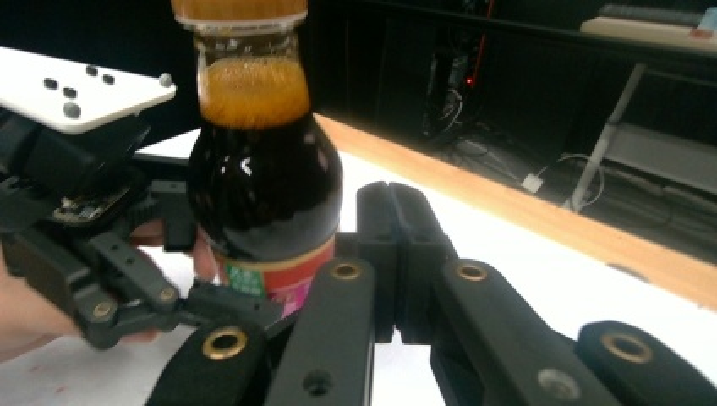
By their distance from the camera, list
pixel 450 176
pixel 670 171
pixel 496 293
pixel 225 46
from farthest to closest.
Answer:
pixel 670 171
pixel 450 176
pixel 225 46
pixel 496 293

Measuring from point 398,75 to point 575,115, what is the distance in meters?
0.74

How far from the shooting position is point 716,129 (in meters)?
1.24

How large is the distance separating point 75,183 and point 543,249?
1.181 feet

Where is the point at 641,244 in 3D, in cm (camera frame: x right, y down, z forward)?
(29.8, 4.4, 38.3)

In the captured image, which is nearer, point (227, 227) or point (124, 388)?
point (227, 227)

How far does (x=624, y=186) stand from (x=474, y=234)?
1783mm

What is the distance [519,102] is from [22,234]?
6.122ft

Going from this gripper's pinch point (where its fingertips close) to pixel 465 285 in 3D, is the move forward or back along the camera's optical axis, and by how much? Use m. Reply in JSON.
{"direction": "back", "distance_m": 0.047}

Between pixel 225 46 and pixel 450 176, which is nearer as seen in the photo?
pixel 225 46

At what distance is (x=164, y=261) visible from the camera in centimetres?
32.0

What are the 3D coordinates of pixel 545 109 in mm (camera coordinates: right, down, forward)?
(817, -407, 1593)

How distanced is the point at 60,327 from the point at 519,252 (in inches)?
13.33

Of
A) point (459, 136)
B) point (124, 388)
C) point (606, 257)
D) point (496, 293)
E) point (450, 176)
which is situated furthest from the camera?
point (459, 136)

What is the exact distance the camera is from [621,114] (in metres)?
1.30

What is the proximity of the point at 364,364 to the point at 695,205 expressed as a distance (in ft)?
7.12

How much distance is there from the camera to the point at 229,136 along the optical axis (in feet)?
0.41

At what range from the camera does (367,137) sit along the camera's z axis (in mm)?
558

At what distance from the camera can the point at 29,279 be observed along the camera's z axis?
0.14 metres

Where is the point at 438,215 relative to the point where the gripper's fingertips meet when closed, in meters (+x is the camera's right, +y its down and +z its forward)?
(0.076, 0.007, 0.273)

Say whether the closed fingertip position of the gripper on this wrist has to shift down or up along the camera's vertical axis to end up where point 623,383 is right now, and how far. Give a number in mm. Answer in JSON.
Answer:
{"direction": "down", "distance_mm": 18}

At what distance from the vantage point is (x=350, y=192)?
421 mm

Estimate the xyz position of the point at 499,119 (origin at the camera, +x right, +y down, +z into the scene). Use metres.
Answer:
(0.718, -0.422, 1.857)

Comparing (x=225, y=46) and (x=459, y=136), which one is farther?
(x=459, y=136)

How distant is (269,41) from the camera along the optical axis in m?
0.11

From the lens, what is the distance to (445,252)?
0.08m

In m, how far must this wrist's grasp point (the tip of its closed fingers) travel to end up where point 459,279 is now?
0.05
